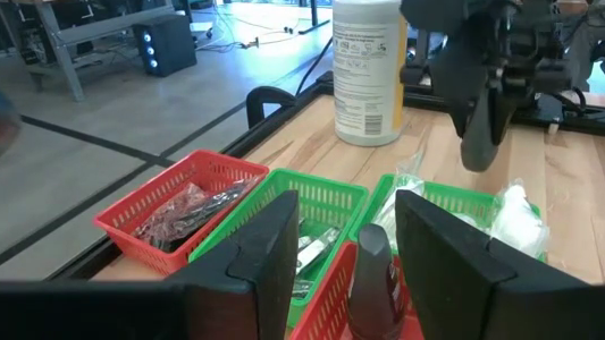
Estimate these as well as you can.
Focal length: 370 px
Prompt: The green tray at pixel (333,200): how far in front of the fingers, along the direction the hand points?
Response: approximately 25.6 cm

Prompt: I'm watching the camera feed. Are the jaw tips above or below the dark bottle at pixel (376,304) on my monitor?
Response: above

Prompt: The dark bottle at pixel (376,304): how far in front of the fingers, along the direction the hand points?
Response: approximately 9.8 cm

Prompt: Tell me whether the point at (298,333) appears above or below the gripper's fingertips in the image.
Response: below

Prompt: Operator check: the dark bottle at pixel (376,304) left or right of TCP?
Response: right

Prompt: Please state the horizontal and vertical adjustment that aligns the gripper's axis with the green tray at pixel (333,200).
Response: 0.4 cm to the right / 14.2 cm down

